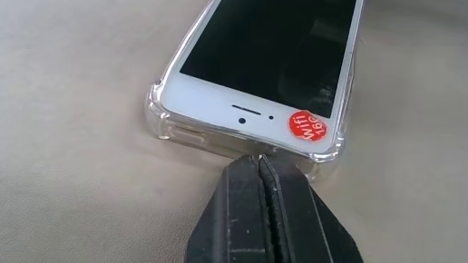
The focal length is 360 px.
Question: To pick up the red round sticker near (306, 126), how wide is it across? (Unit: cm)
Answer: 1.2 centimeters

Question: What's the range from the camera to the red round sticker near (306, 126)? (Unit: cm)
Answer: 10.6 centimeters

